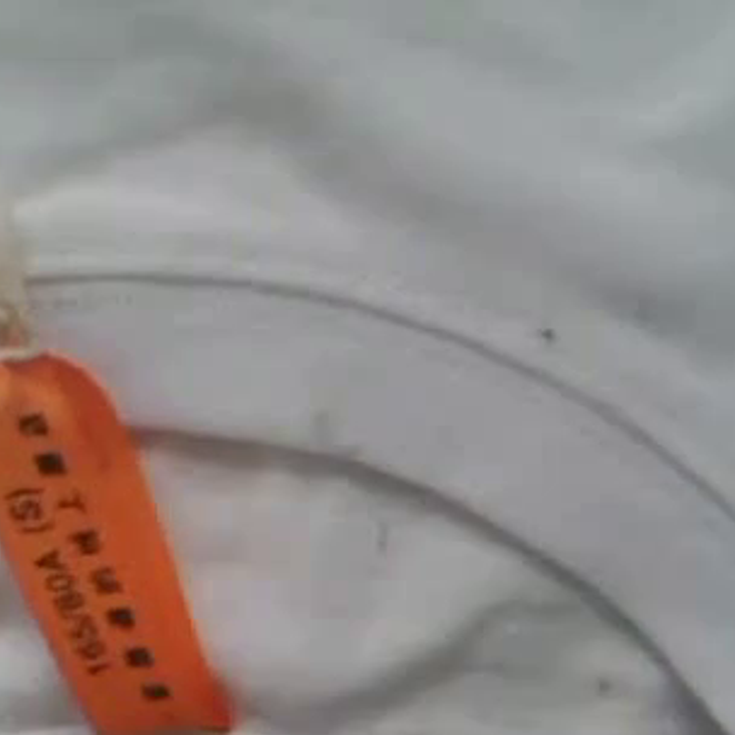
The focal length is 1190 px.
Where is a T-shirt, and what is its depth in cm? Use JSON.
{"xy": [586, 368], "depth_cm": 13.8}
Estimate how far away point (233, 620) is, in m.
0.147
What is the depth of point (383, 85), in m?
0.132
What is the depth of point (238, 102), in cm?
13.4
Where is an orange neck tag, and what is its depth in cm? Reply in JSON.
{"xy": [49, 453], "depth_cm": 13.5}
